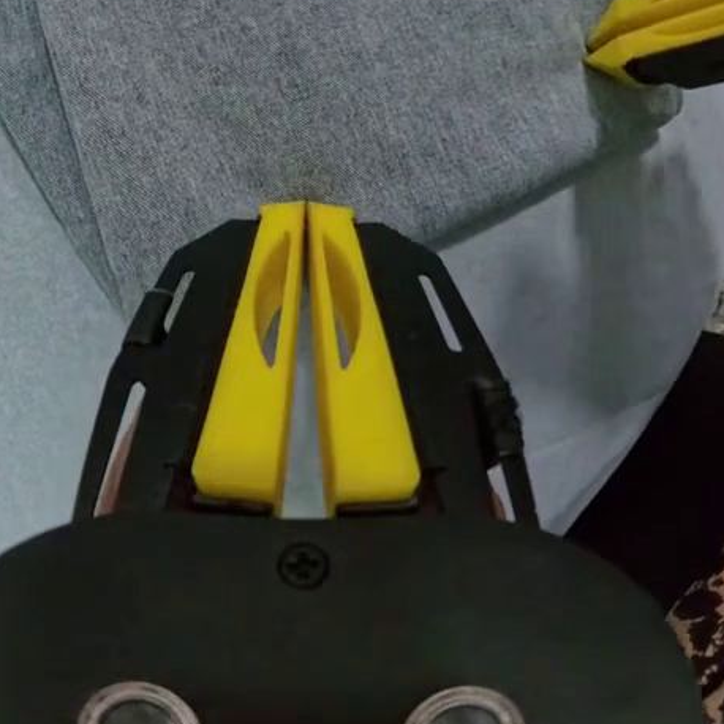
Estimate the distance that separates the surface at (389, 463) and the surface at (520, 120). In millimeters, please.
154
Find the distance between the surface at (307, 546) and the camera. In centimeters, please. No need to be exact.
6
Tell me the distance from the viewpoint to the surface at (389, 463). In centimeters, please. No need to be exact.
7
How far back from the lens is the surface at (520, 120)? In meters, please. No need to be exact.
0.16
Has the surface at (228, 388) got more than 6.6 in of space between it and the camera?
No.
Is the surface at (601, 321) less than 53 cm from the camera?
Yes.
